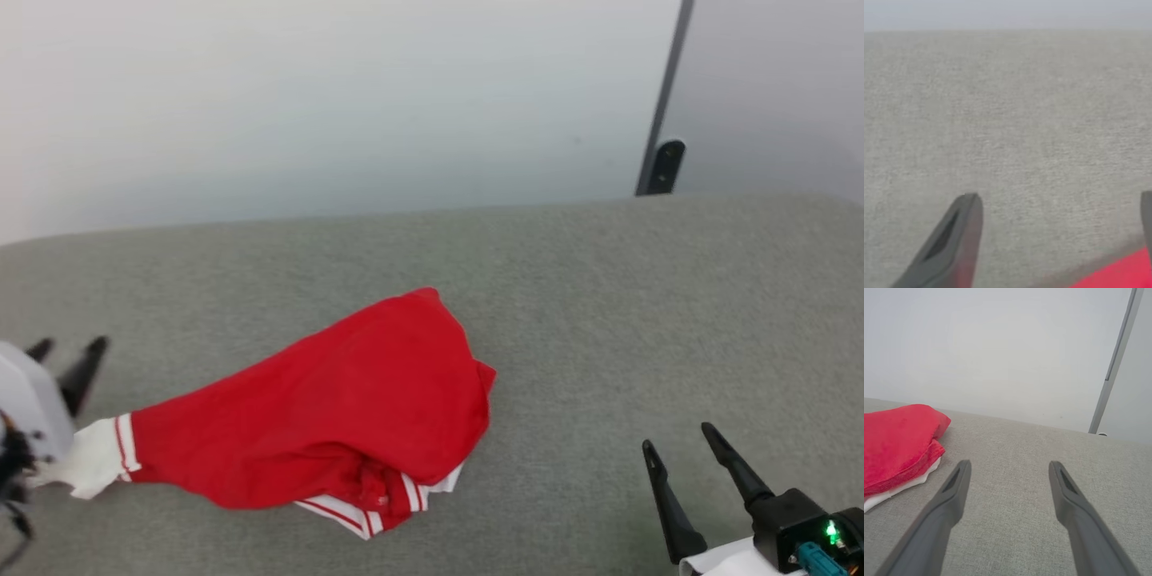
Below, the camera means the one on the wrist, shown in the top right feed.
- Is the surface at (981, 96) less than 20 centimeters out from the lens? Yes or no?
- no
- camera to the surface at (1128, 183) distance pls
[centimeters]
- 29.9 centimeters
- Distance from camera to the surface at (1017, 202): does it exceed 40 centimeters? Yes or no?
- no
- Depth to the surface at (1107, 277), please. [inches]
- 9.6 inches
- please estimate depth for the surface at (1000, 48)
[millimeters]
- 409 millimeters
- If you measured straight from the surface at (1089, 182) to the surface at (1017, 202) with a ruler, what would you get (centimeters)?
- 5.7 centimeters
